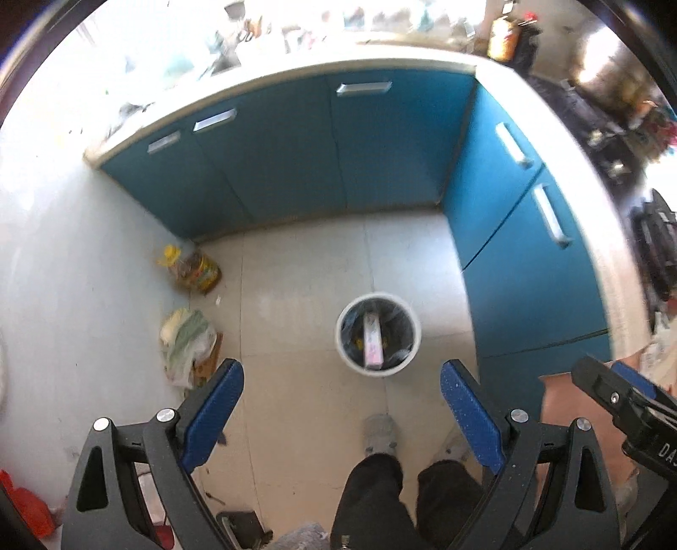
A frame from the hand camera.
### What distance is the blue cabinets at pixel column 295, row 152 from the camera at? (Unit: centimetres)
73.3

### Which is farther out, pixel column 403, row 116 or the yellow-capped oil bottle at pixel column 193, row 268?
yellow-capped oil bottle at pixel column 193, row 268

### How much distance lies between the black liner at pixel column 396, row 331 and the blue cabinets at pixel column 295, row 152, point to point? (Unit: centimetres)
67.0

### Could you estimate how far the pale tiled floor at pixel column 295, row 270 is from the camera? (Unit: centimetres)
110.0

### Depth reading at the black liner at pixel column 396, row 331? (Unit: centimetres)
84.4

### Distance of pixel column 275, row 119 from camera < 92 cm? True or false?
true

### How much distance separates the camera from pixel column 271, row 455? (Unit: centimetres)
86.9

